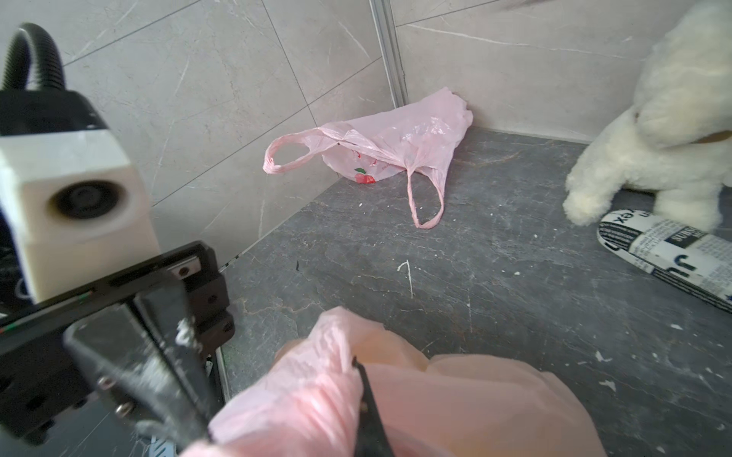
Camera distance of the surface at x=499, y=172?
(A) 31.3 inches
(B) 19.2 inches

(B) 19.2 inches

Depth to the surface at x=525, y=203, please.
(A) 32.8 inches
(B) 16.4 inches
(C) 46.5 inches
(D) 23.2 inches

(B) 16.4 inches

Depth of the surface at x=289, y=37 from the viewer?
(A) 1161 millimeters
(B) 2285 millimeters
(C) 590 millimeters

(C) 590 millimeters

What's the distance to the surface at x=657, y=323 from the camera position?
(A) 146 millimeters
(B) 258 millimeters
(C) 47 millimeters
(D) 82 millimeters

(B) 258 millimeters

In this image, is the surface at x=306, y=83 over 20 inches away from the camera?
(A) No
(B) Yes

(B) Yes

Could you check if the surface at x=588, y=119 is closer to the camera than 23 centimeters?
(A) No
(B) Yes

(A) No

